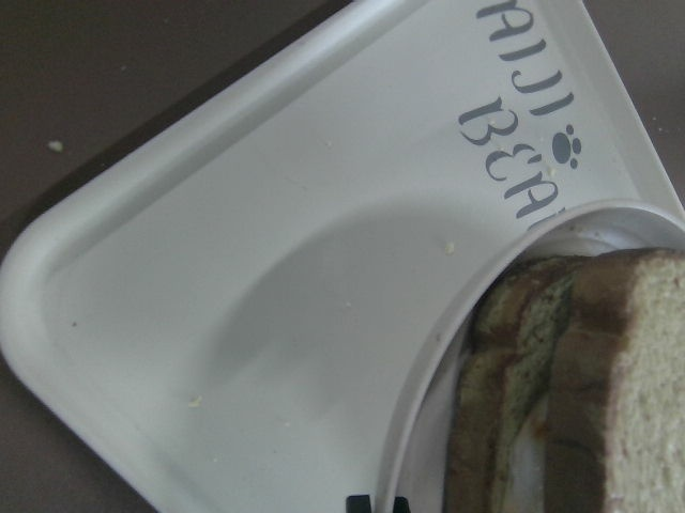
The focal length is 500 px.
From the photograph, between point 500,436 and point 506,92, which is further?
point 506,92

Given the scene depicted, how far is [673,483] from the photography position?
0.438 ft

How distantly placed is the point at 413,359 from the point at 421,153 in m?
0.085

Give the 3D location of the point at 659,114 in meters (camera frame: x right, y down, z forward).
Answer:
(0.171, -0.078, 0.268)

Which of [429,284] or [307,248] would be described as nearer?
[307,248]

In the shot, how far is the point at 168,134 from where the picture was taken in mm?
163

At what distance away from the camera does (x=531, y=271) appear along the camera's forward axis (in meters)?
0.158

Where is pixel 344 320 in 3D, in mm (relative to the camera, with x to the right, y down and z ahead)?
(0, 23, 192)

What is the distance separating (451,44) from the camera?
0.210 metres

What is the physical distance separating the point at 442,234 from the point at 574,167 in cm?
8.4

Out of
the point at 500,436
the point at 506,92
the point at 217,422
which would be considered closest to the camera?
the point at 500,436

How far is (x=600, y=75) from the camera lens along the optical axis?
0.244 meters

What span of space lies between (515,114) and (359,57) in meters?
0.080

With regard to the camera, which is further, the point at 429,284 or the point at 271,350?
the point at 429,284

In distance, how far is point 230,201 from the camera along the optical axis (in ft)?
0.567

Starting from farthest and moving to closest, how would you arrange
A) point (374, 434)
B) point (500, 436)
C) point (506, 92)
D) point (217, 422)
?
point (506, 92), point (374, 434), point (217, 422), point (500, 436)

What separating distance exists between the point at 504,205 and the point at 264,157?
0.111 m

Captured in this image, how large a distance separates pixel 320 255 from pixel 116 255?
70 mm

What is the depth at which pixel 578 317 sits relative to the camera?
0.142 m

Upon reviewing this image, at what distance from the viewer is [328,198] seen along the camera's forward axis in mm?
188

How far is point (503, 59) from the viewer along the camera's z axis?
0.221m

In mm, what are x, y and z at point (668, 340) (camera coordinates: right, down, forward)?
(88, 22, 135)

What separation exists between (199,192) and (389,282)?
0.264 feet
